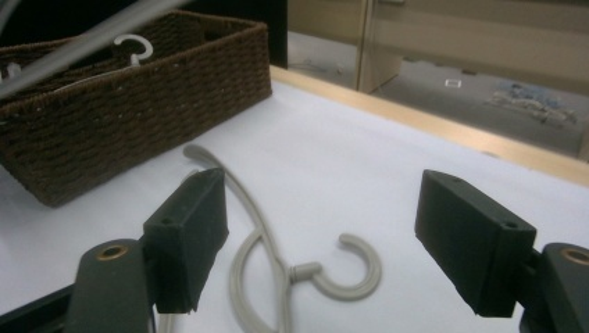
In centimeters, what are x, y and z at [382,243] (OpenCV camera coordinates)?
(8.7, 7.4, 29.3)

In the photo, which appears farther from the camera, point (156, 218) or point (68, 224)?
point (68, 224)

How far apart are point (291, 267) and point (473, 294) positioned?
0.215 m

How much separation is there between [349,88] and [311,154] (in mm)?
1743

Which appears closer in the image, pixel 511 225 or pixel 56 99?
pixel 511 225

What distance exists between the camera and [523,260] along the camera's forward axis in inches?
2.73

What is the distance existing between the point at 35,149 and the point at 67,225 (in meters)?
0.086

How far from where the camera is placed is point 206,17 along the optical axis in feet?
1.856

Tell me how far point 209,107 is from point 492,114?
1.807 meters

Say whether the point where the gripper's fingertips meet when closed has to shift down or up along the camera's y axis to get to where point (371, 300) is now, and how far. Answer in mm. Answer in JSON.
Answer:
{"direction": "down", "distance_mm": 102}

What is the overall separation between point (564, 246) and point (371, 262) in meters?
0.215

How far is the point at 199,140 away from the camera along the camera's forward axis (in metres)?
0.443

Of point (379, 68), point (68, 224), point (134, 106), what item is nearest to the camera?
point (68, 224)

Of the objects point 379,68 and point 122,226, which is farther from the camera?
point 379,68

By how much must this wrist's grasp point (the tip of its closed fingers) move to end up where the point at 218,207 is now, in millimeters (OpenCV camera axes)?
(-32, 4, -19)

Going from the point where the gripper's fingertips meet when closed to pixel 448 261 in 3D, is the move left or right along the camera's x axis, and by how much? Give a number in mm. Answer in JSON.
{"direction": "right", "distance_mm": 36}

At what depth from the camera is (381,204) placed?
334mm

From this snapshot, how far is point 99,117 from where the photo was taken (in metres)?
0.340

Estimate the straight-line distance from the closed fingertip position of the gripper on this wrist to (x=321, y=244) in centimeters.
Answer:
19.5

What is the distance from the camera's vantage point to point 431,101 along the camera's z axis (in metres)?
1.864

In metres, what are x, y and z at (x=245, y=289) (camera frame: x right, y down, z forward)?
(-0.042, 0.105, 0.260)

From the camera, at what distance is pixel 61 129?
1.041 feet

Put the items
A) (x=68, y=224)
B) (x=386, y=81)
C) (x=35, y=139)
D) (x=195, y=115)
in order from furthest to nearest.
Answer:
(x=386, y=81) > (x=195, y=115) > (x=68, y=224) > (x=35, y=139)

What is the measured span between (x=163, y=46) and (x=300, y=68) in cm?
181.9

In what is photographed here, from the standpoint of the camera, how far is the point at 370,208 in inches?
12.97

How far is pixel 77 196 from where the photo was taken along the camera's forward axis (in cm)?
35.7

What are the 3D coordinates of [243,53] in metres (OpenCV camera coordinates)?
(-0.076, -0.177, 0.464)
